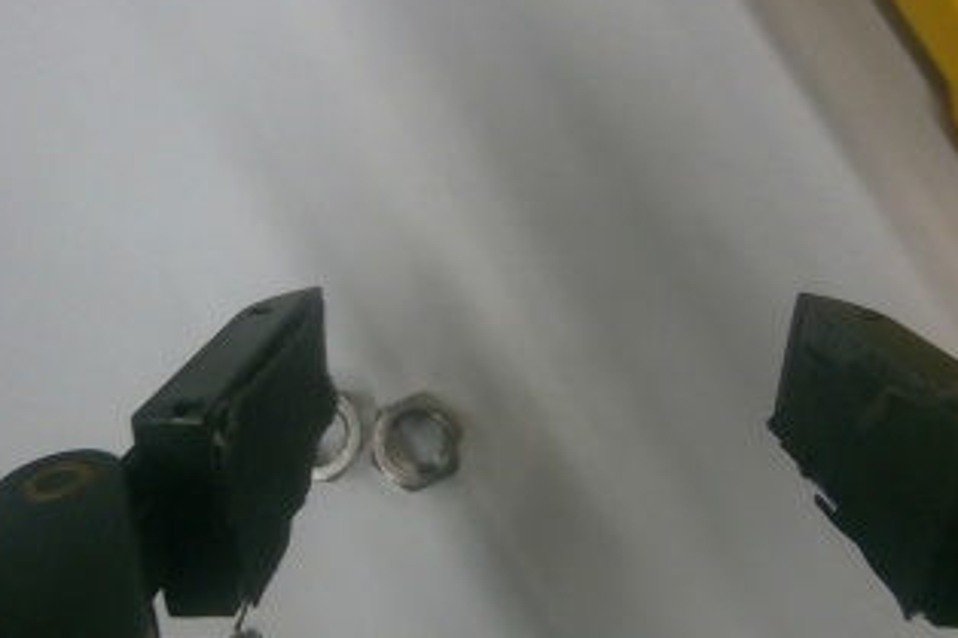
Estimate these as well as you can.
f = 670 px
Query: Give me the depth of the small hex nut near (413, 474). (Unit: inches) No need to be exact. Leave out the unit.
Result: 6
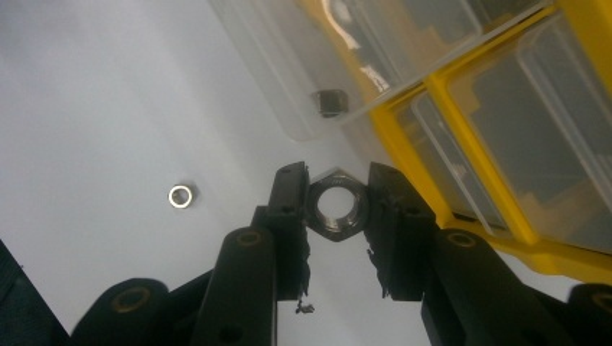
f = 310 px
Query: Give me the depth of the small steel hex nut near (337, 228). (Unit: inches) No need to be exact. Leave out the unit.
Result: 4
